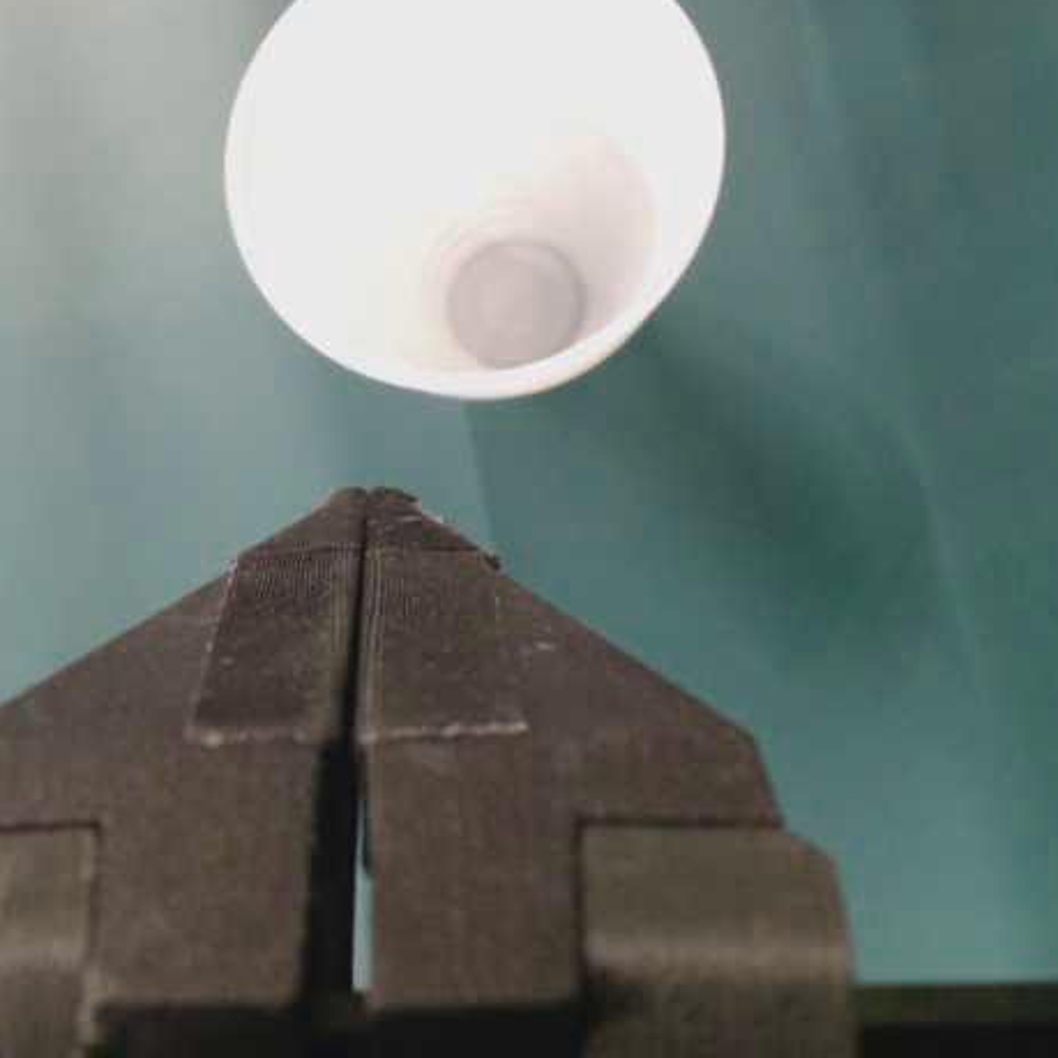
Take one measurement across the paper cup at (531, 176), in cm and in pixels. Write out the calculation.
Real size ≈ 7.7 cm
Opposite edges: (224, 176), (722, 176)
Apparent size = 722 − 224 = 498 px
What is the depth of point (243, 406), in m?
0.315
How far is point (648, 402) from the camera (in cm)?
30.0
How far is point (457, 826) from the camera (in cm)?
8.9
